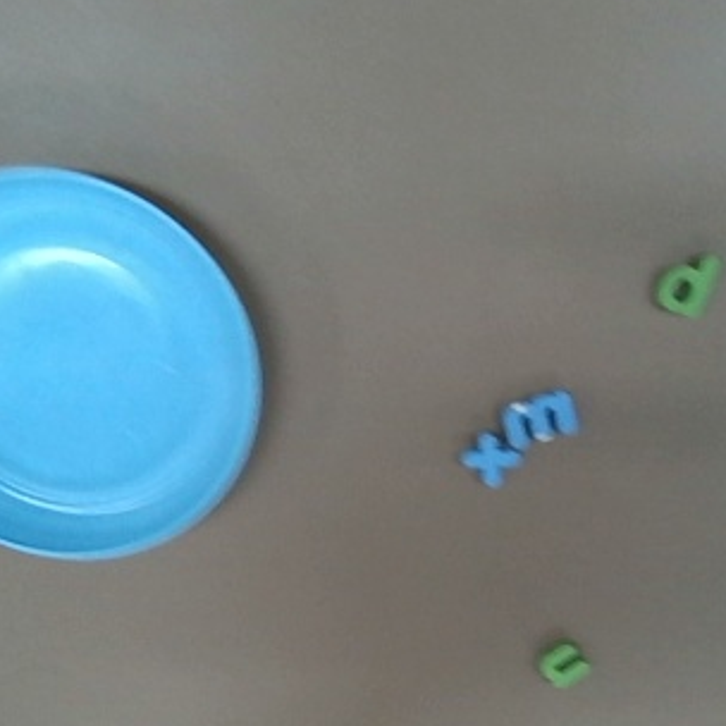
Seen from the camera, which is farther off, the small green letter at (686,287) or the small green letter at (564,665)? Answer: small green letter at (564,665)
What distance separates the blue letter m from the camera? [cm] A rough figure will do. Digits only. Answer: 50
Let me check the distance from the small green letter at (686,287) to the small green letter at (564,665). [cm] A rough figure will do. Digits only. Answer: 23
